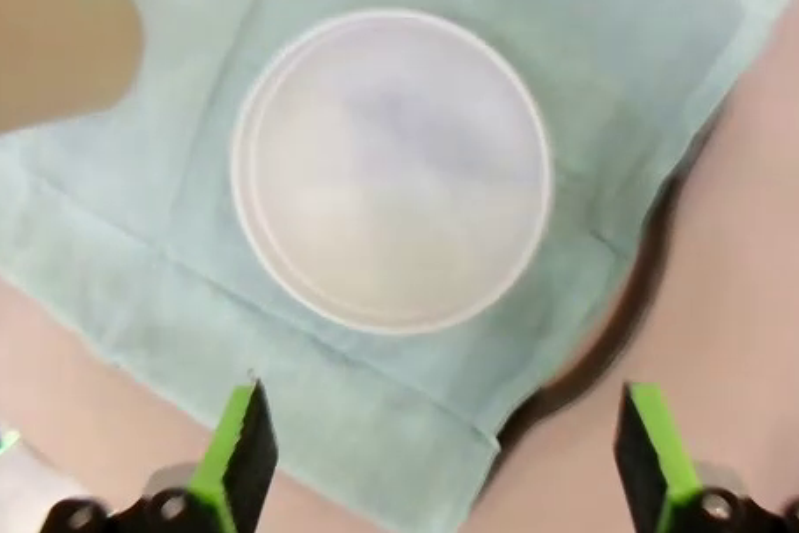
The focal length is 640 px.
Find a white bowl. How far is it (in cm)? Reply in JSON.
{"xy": [391, 169], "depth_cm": 25.7}
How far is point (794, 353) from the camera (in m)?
0.255
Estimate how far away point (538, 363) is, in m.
0.270
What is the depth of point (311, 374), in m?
0.300
